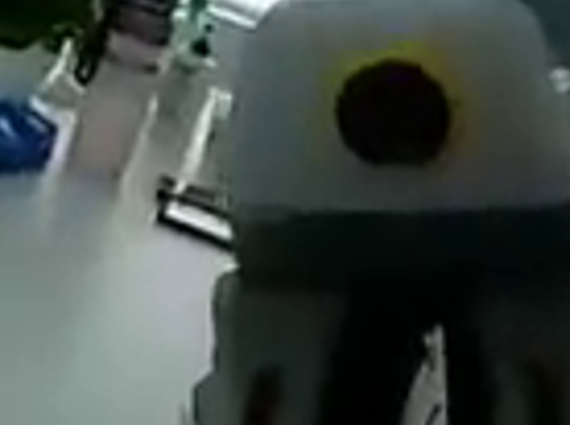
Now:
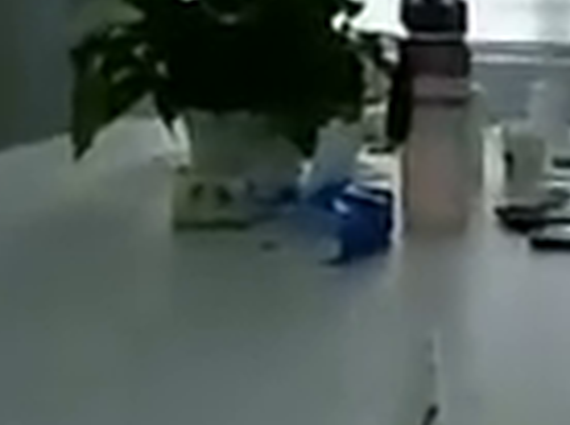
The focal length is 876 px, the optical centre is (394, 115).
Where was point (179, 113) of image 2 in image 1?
out of view
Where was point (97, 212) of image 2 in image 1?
out of view
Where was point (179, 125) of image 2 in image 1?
out of view
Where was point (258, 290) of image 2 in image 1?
out of view
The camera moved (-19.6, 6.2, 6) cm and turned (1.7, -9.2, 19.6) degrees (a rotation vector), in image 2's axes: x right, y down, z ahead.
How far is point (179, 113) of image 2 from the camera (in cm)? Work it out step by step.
In image 1: out of view, so can't triangulate
Depth ~ 102.3 cm
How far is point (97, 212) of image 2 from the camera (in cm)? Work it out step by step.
In image 1: out of view, so can't triangulate
Depth ~ 100.8 cm
